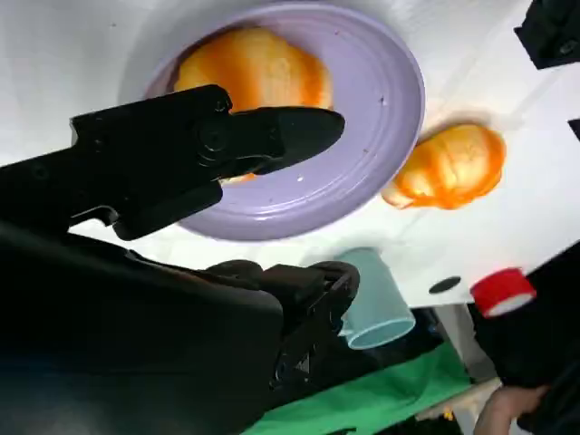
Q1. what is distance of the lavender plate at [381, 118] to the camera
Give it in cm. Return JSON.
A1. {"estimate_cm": 25.8}

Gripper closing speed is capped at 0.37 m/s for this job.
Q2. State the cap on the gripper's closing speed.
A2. 0.37 m/s

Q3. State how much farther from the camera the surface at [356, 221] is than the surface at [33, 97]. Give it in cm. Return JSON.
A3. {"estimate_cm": 17.8}

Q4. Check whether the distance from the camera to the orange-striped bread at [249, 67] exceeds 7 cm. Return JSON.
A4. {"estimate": true}

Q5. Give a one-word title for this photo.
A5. Bread

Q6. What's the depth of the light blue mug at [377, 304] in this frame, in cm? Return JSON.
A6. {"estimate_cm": 36.5}

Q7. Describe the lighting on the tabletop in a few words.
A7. bright, somewhat washed out

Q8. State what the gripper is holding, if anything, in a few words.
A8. nothing clearly visible

